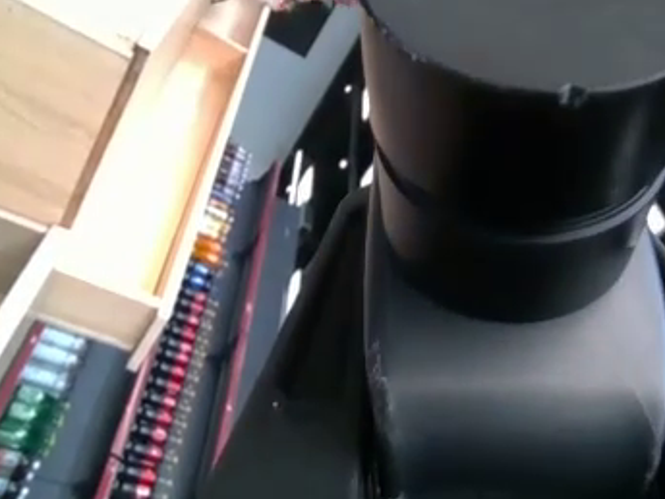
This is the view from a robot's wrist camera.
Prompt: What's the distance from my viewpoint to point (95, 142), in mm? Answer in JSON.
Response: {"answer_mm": 880}

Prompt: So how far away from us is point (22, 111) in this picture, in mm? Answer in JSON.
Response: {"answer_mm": 865}

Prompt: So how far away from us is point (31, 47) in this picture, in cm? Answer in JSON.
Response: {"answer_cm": 81.7}

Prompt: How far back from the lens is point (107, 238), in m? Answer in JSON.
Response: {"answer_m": 1.266}

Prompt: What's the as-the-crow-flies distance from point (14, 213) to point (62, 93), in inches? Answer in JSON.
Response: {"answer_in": 8.2}

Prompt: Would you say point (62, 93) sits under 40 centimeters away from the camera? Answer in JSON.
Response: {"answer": false}

